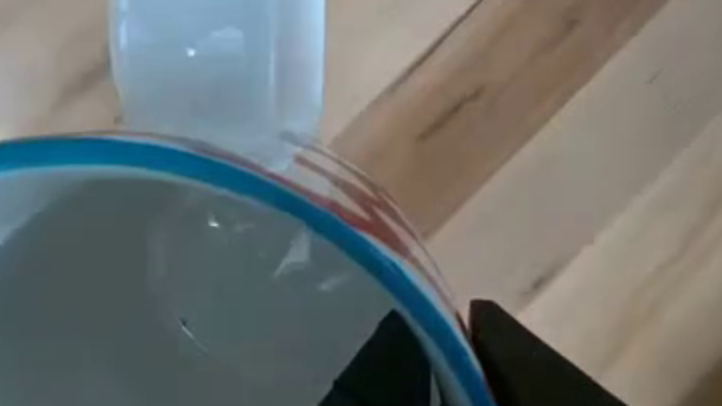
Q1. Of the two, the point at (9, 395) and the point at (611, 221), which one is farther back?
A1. the point at (611, 221)

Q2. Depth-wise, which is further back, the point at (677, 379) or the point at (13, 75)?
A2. the point at (677, 379)

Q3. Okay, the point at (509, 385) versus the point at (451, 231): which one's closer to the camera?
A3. the point at (509, 385)

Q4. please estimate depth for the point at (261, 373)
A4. ~13.5 cm

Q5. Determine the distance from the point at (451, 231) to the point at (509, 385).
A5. ~12.9 cm

